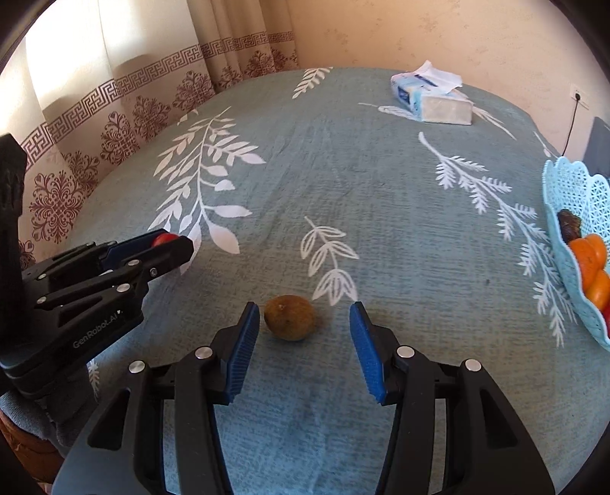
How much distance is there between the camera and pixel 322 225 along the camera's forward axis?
0.18 m

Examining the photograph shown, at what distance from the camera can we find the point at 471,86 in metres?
0.32

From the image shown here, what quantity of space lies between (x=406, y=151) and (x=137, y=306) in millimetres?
267

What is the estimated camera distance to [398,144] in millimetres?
230

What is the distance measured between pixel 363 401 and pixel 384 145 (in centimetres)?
24.5

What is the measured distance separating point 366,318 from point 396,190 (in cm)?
13.1

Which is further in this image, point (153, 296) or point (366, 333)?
point (153, 296)

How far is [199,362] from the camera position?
0.226ft

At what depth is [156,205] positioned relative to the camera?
0.24 metres

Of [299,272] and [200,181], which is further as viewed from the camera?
[200,181]

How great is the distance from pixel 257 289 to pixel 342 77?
46.1cm

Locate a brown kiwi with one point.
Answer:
[289,316]

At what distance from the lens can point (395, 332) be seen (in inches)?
4.73

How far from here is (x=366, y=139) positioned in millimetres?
245

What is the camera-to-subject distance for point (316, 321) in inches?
5.24

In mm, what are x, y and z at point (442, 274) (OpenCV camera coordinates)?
(93, 16, 136)

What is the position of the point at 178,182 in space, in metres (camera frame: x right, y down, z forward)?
(-0.156, -0.086, 0.258)

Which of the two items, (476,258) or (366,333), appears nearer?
(366,333)
